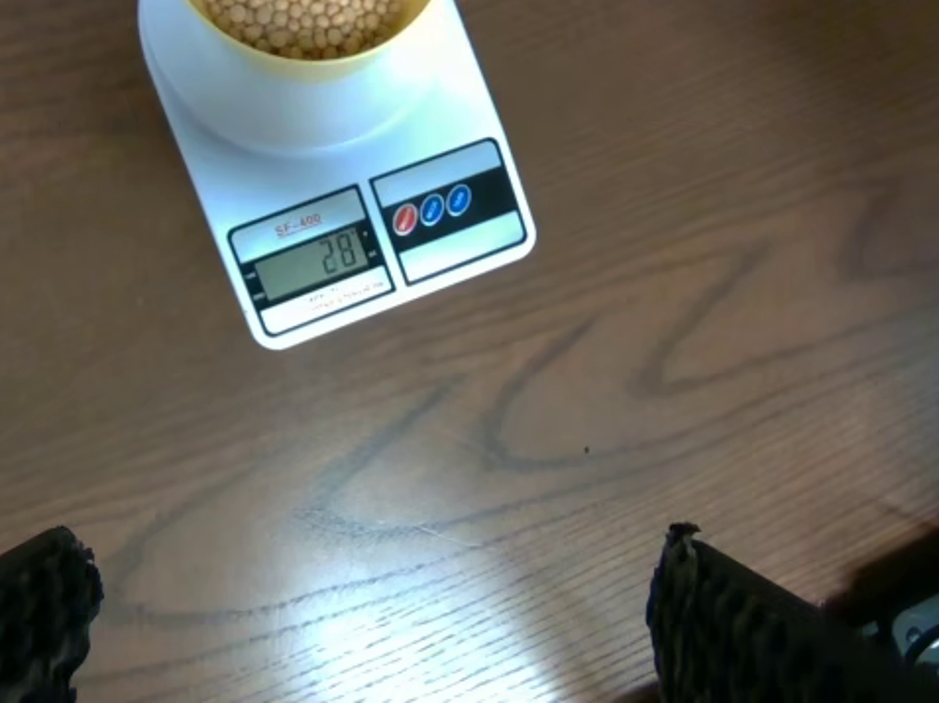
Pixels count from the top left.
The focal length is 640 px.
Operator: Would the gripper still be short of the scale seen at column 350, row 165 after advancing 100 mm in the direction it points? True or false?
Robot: True.
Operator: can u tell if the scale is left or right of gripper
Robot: left
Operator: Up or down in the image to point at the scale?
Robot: up
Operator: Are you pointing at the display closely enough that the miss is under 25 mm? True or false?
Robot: False.
